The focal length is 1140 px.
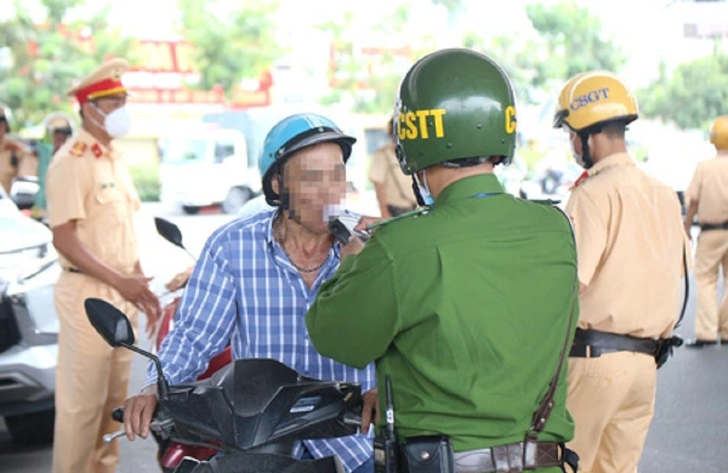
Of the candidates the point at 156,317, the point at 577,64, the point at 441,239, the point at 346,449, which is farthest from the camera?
the point at 577,64

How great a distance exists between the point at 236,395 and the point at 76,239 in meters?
2.97

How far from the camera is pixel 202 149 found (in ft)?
103

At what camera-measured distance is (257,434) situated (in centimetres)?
267

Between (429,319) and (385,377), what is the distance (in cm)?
21

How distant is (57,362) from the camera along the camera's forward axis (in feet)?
18.8

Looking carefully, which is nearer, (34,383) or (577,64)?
(34,383)

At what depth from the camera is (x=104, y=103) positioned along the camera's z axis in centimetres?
588

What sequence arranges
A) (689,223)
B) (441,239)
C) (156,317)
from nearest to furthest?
(441,239) < (156,317) < (689,223)

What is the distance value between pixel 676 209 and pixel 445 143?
2.20 metres

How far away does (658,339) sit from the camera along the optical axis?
446 centimetres

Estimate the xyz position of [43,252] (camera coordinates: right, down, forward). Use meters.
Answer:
(-1.99, 0.10, 7.10)

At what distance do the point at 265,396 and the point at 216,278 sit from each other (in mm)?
815

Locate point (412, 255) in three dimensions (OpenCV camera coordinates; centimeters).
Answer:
(10, 4, 240)

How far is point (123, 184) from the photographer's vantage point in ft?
19.2

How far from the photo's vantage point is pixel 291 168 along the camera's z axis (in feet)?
11.2

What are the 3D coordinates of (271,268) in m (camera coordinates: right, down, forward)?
(-0.28, 0.10, 3.42)

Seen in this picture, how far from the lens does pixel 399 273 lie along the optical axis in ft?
7.88

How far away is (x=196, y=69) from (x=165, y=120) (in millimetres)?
2666

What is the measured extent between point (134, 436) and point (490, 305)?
1.07 metres

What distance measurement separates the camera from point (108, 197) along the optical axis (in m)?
5.66

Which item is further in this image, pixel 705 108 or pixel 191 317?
pixel 705 108

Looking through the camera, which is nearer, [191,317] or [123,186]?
[191,317]
